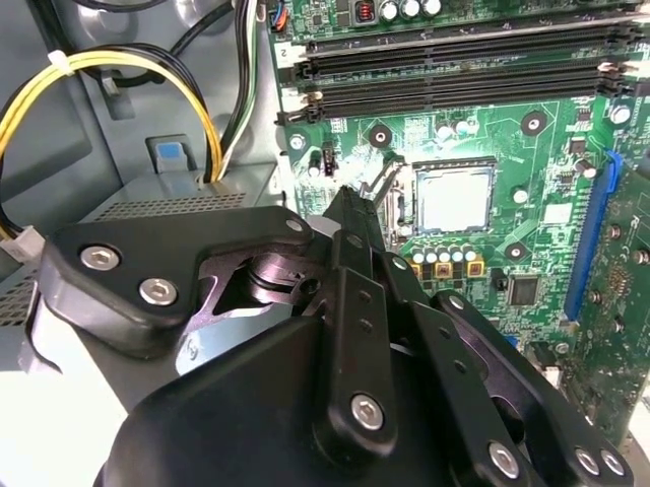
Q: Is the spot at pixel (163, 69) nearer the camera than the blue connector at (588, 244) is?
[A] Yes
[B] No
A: [A]
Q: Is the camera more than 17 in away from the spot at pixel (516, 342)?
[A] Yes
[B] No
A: [B]
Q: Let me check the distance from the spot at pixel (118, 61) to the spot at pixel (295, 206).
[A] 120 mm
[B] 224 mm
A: [A]
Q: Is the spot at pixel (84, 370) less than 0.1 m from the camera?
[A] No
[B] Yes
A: [B]
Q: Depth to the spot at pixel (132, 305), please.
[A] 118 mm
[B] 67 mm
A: [B]
